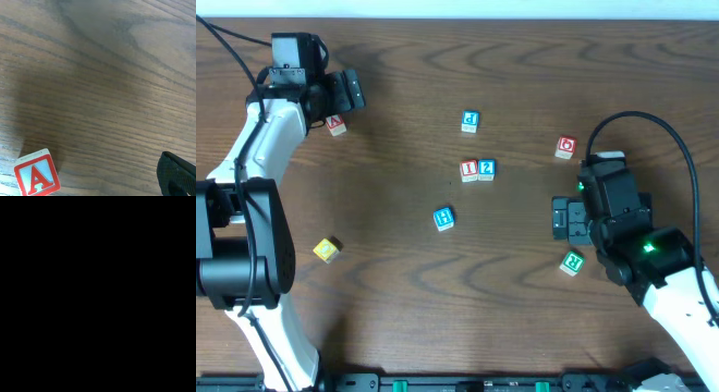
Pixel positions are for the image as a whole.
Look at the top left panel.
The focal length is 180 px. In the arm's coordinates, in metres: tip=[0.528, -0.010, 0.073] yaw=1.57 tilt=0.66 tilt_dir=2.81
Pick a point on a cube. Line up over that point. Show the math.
Cube: at (37, 175)
Where the gripper would land: (54, 146)
Offset right in the image: about -0.016 m
Offset up in the image: about -0.020 m
Image right, in the arm's axes = (cos(yaw), sin(yaw)) = (cos(1.57), sin(1.57)) = (0.001, 1.000)
Image up, in the arm's axes = (-sin(yaw), cos(yaw)) = (-1.000, 0.001)
Move = offset right * image right + offset up * image up = -0.016 * (0.001, 1.000) + (-0.020) * (-1.000, 0.001) = (0.020, -0.016) m
New position = tip + move = (0.528, -0.010) + (0.020, -0.016) = (0.548, -0.026) m
Distance to move = sqrt(0.020^2 + (-0.016)^2) = 0.026 m
Lined up already (within 0.02 m)? 0.026 >= 0.02, so no
